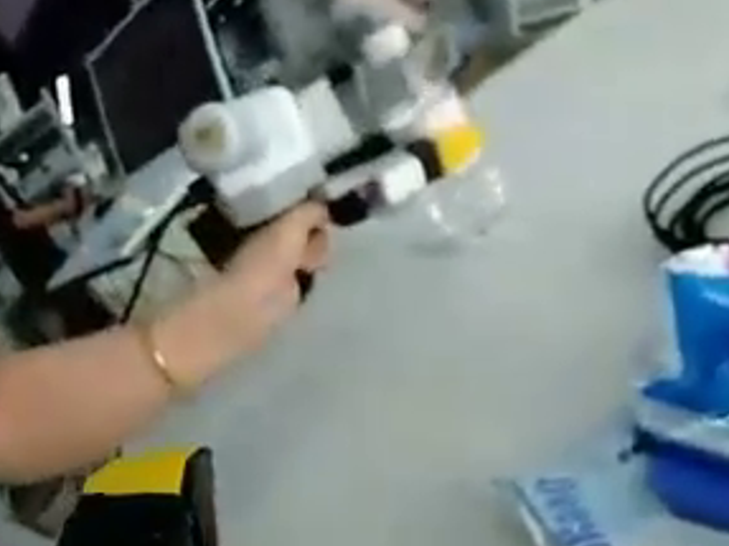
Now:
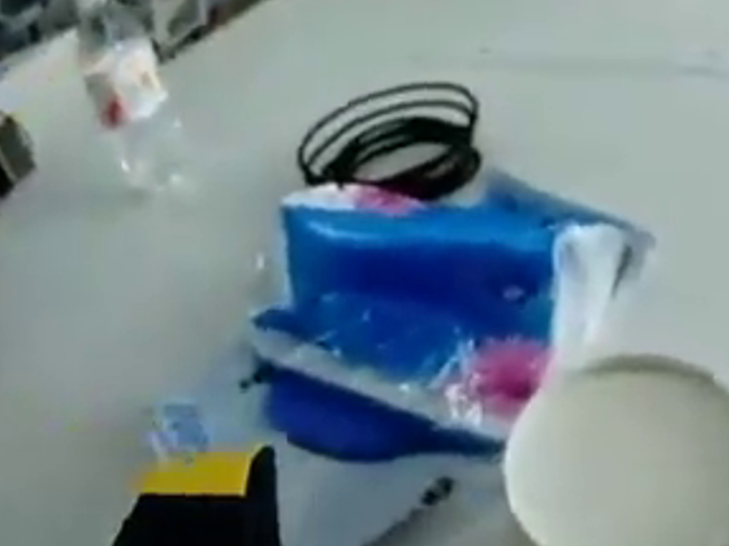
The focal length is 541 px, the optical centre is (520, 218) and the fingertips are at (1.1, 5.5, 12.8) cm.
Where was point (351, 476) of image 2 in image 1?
out of view
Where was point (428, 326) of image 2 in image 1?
out of view
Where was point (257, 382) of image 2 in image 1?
[636, 453]
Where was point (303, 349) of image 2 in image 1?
[701, 422]
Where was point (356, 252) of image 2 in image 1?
out of view
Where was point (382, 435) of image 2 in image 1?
out of view
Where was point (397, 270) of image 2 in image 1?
out of view
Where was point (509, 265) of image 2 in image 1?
out of view
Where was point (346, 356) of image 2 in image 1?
out of view
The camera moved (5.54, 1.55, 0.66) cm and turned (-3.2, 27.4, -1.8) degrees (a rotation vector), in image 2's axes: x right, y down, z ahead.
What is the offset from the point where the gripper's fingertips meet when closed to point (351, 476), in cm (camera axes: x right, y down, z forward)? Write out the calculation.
Match in image 1: out of view, so can't triangulate
Depth by eye ≈ 16.9 cm
Right of the camera ≈ -6.0 cm
Down from the camera ≈ 9.1 cm
From the fingertips = (right, down, depth) - fingertips = (-6.0, 9.1, 16.9) - (1.1, 5.5, 12.8) = (-7.1, 3.6, 4.1) cm
Between the fingers? no
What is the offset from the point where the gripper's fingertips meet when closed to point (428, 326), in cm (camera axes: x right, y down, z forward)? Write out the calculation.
Match in image 1: out of view, so can't triangulate
Depth by eye ≈ 19.0 cm
Right of the camera = (x - centre x) × depth / focal length = (428 - 520) × 19.0 / 541 = -3.2 cm
Down from the camera = (y - centre y) × depth / focal length = (326 - 218) × 19.0 / 541 = 3.8 cm
From the fingertips = (right, down, depth) - fingertips = (-3.2, 3.8, 19.0) - (1.1, 5.5, 12.8) = (-4.3, -1.7, 6.2) cm
Between the fingers? no
